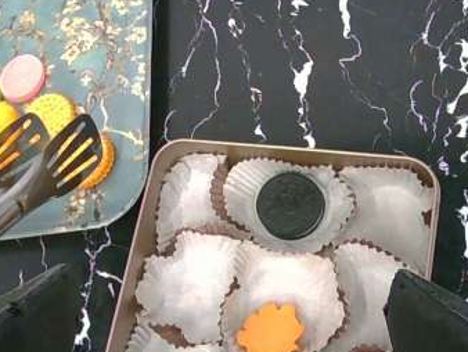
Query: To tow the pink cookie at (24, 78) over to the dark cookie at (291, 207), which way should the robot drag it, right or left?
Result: right
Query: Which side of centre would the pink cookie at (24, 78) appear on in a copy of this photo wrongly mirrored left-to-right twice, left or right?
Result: left
